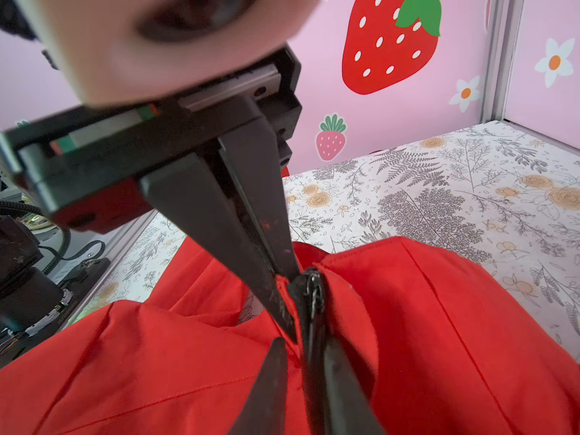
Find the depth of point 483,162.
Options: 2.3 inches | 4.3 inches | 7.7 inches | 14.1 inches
14.1 inches
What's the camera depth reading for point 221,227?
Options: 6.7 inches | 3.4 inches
3.4 inches
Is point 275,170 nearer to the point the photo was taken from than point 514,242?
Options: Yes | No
Yes
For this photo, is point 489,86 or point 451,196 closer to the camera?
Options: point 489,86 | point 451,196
point 451,196
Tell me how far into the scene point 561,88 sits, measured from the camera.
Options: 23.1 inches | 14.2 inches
14.2 inches
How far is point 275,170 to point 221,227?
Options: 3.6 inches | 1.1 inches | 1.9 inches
1.1 inches
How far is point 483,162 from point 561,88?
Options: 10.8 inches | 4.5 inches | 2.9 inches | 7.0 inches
7.0 inches
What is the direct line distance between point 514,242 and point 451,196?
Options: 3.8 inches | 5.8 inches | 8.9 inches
3.8 inches
